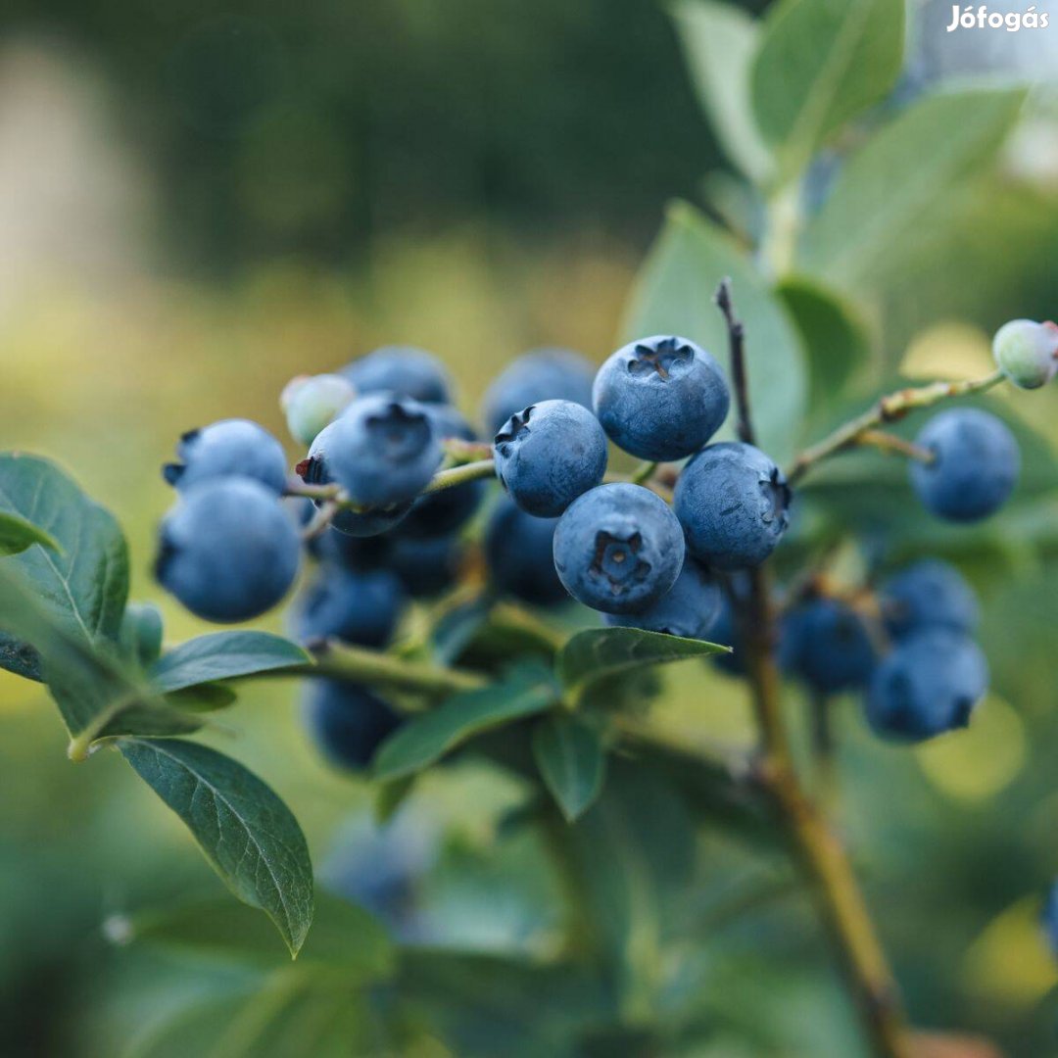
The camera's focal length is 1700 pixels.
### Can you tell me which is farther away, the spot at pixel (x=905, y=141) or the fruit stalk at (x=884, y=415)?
The spot at pixel (x=905, y=141)

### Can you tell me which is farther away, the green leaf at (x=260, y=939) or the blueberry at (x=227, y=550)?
The green leaf

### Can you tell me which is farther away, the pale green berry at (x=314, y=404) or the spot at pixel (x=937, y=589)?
The spot at pixel (x=937, y=589)

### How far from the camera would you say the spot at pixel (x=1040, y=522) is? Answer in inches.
11 inches

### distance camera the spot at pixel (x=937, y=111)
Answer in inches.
11 inches

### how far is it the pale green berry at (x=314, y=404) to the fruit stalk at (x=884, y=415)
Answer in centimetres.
7 centimetres

